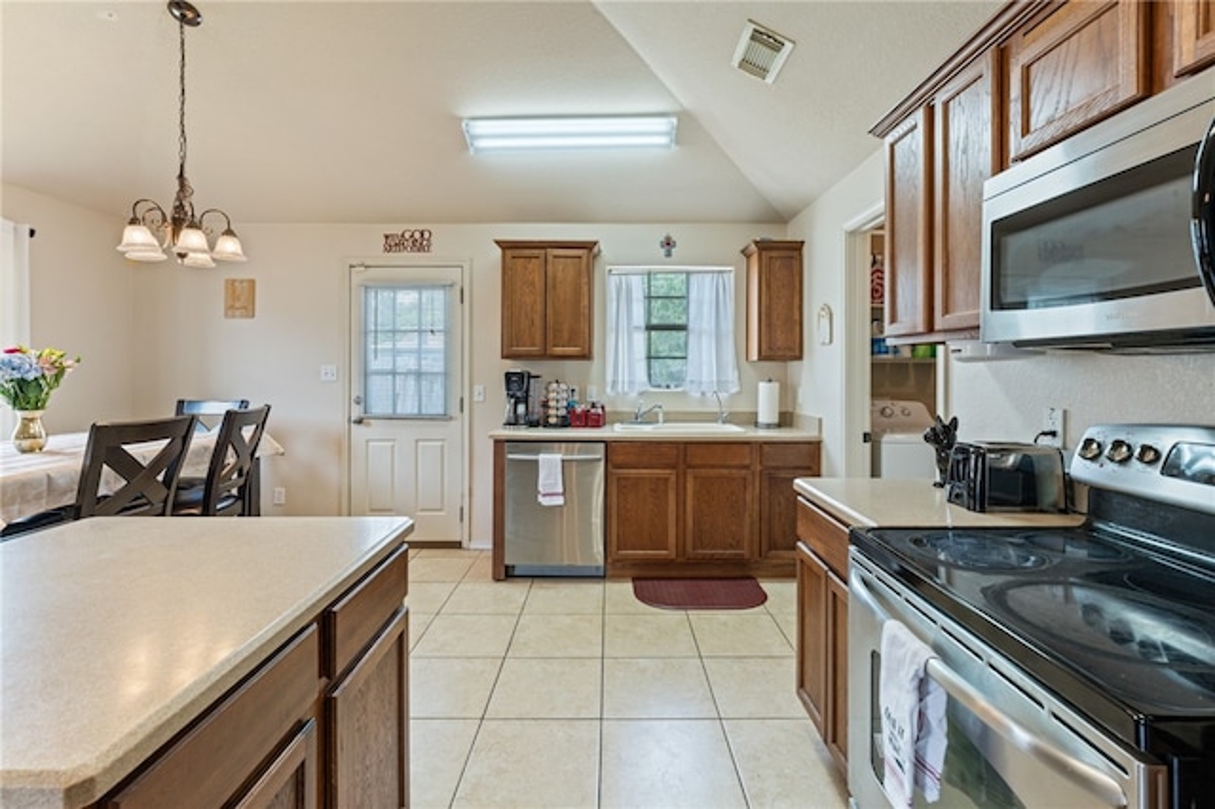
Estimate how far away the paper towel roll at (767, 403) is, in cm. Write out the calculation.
Edges: (769, 379), (768, 427)
Physical span ≈ 33.1 cm
Apparent span = √((769 − 768)² + (427 − 379)²) = 48 px
Focal length ≈ 560 px
Depth = focal length × physical span / apparent span = 560 × 33.1 / 48 = 386.2 cm
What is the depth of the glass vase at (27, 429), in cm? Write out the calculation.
Edges: (29, 410), (29, 453)
Physical span ≈ 19.4 cm
Apparent span = 453 − 410 = 43 px
Depth = focal length × physical span / apparent span = 560 × 19.4 / 43 = 252.7 cm
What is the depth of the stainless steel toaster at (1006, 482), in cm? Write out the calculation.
Edges: (946, 477), (1066, 479)
Physical span ≈ 33.0 cm
Apparent span = √((1066 − 946)² + (479 − 477)²) = 120 px
Depth = focal length × physical span / apparent span = 560 × 33.0 / 120 = 154.0 cm
